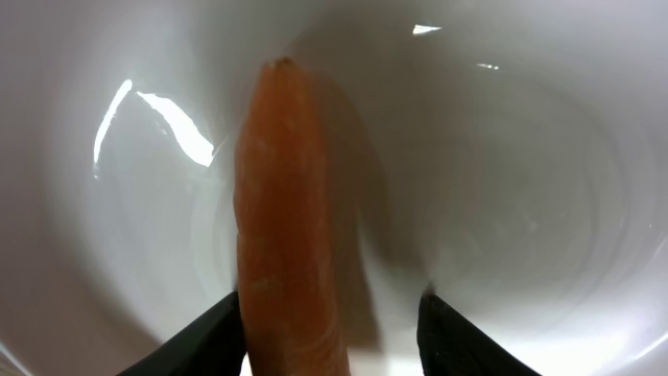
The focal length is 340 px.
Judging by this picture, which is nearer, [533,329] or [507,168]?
[507,168]

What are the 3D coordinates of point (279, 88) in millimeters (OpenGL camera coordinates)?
(-10, 18, -62)

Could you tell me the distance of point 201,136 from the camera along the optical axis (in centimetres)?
7.0

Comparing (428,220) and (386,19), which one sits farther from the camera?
(428,220)

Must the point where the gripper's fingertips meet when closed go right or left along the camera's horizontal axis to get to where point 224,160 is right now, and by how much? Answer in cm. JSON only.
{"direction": "left", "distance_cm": 2.3}

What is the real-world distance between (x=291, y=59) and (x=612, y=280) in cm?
10.5

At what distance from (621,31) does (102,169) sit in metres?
0.10

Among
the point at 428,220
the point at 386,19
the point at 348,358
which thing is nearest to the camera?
the point at 386,19

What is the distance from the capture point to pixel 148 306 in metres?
0.09

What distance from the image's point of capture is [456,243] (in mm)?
87

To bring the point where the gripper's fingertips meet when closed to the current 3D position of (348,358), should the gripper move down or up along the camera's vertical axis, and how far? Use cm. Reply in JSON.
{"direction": "down", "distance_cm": 1.8}

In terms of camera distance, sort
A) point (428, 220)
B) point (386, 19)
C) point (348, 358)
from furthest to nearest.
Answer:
1. point (348, 358)
2. point (428, 220)
3. point (386, 19)

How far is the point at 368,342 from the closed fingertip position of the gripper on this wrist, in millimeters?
18

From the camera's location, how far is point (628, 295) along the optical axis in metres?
0.10

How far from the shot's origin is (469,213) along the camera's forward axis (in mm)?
82

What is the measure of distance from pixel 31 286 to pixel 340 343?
7.4 cm

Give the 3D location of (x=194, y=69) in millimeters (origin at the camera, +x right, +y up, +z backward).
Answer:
(-26, 22, -63)

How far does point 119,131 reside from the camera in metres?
0.07

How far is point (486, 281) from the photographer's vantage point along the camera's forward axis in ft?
0.31

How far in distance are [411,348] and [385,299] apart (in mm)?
26

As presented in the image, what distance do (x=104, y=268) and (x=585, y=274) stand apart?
0.415 feet

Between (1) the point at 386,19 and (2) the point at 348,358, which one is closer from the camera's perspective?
(1) the point at 386,19

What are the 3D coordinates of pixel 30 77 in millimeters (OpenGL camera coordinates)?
(-57, 21, -62)

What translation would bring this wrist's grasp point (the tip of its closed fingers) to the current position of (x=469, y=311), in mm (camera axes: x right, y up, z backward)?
(41, -3, -5)

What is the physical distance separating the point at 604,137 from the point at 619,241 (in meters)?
0.03

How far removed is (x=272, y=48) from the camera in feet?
0.20

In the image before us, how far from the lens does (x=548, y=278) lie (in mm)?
94
